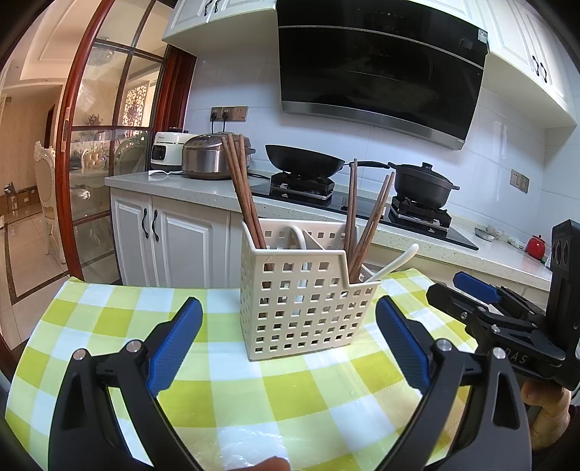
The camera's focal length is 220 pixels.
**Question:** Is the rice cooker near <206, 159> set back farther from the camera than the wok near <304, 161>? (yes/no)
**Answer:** Yes

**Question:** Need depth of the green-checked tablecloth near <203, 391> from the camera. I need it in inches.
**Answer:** Approximately 7.0in.

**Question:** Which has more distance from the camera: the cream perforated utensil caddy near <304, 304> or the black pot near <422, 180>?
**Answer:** Looks like the black pot.

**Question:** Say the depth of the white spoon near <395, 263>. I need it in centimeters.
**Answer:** 22.0cm, roughly.

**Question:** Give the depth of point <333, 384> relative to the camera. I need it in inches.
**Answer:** About 8.2in from the camera.

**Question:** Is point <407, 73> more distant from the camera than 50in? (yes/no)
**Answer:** No

